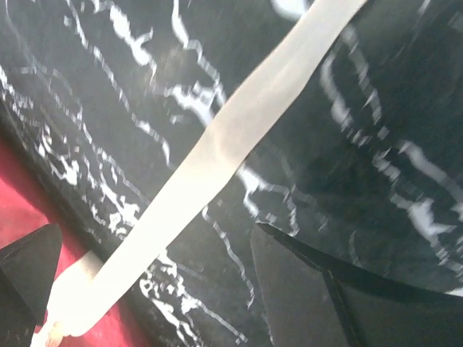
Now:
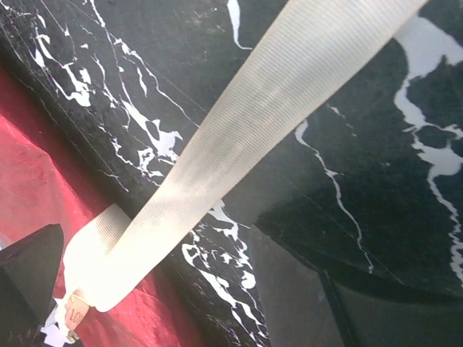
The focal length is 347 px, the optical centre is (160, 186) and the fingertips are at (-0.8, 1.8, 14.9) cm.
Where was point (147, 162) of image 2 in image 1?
[116, 223]
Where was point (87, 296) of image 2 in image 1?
[63, 327]
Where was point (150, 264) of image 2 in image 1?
[116, 295]
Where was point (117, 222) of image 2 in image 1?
[92, 265]
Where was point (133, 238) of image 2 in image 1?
[106, 272]
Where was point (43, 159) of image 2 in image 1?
[40, 219]
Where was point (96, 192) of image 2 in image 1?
[77, 242]
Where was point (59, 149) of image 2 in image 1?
[51, 211]
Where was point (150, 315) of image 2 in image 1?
[115, 335]
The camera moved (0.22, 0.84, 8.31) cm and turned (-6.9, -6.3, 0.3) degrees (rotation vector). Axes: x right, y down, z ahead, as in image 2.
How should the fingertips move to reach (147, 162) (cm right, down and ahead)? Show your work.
Match in image 1: (116, 223)
Lens distortion: small
Corrected for the turn = (116, 223) rotated by (6.9, 6.3, -0.3) degrees = (155, 181)
Disparity in y = 181 − 162 = 19 px
Pixels from centre = 181 − 186 = -5 px
Depth = (focal length × move down − pixels from centre × move ahead) ÷ disparity = (347 × 0.84 − (-5) × 8.31) ÷ 19 = (291.48 − (-41.55)) ÷ 19 = 333.03 ÷ 19 = 17.5 cm
Right of the camera = (x − centre x) × depth ÷ focal length = (147 − 160) × 17.5 ÷ 347 = -0.7 cm
Down from the camera = (y − centre y) × depth ÷ focal length = (162 − 186) × 17.5 ÷ 347 = -1.2 cm
Offset = (right, down, depth) − fingertips = (-0.7, -1.2, 17.5) − (-0.8, 1.8, 14.9) = (0.1, -3.0, 2.6) cm
Between the fingers? no
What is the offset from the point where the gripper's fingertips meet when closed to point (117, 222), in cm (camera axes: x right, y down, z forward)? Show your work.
Match in image 1: (92, 265)
Lens distortion: small
Corrected for the turn = (92, 265) rotated by (6.9, 6.3, -0.3) degrees = (132, 221)
Disparity in x = 132 − 117 = 15 px
Pixels from centre = 132 − 160 = -28 px
Depth = (focal length × move right − pixels from centre × move ahead) ÷ disparity = (347 × 0.22 − (-28) × 8.31) ÷ 15 = (76.34 − (-232.68)) ÷ 15 = 309.02 ÷ 15 = 20.6 cm
Right of the camera = (x − centre x) × depth ÷ focal length = (117 − 160) × 20.6 ÷ 347 = -2.6 cm
Down from the camera = (y − centre y) × depth ÷ focal length = (222 − 186) × 20.6 ÷ 347 = 2.1 cm
Offset = (right, down, depth) − fingertips = (-2.6, 2.1, 20.6) − (-0.8, 1.8, 14.9) = (-1.8, 0.3, 5.7) cm
Between the fingers? no
